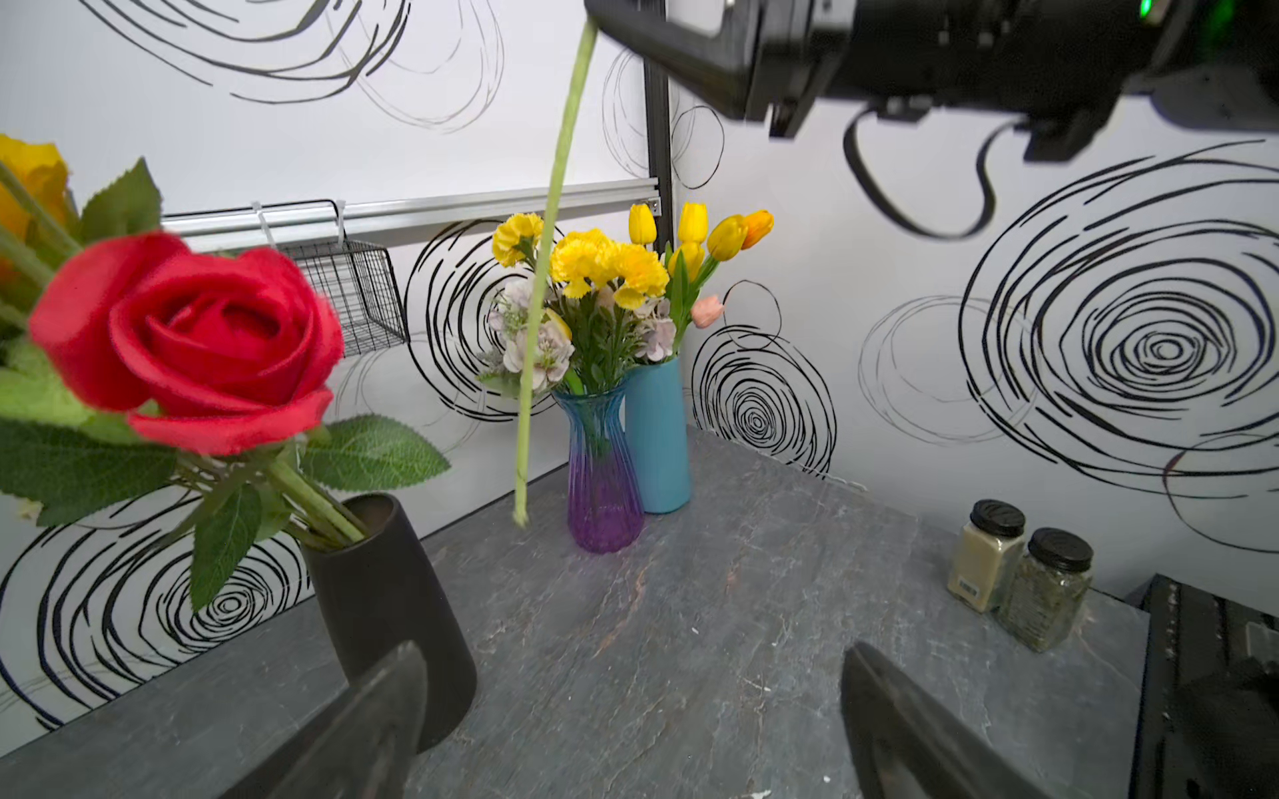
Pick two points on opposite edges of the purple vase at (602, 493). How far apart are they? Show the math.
Actual size ≈ 20.9 cm
Edge pixels: (593, 394), (608, 552)
Apparent size = √((608 − 593)² + (552 − 394)²) = 159 px
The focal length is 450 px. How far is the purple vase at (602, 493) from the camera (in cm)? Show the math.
Distance = focal length × actual size / apparent size = 450 × 20.9 / 159 = 59.2 cm
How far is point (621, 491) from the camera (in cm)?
58.6
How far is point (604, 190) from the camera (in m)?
0.738
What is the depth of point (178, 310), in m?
0.121
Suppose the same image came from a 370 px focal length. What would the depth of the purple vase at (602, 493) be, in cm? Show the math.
Distance = focal length × actual size / apparent size = 370 × 20.9 / 159 = 48.6 cm
